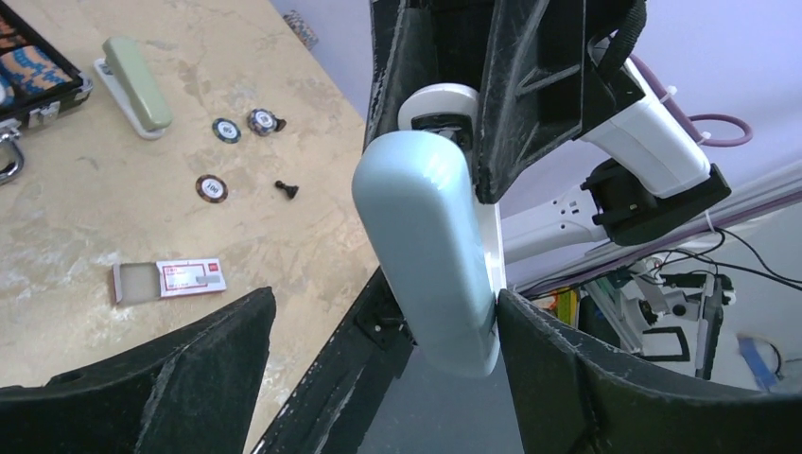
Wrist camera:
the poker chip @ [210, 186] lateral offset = 24.0 cm to the left
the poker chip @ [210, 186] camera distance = 51.1 cm
